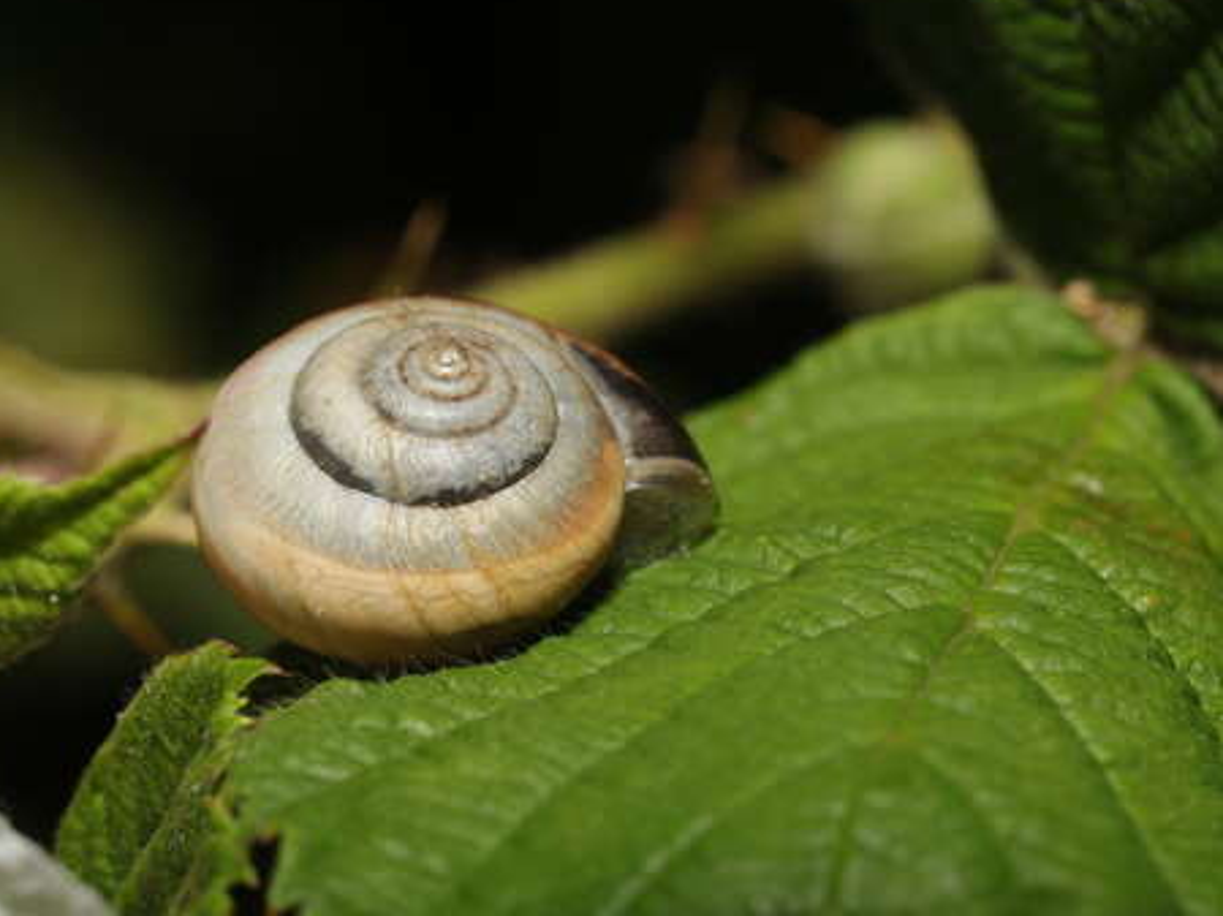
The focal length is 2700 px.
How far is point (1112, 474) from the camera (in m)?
0.077
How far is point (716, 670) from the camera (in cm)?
6.7
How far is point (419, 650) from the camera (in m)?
0.069
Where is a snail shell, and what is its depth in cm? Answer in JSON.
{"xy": [433, 479], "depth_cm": 7.0}
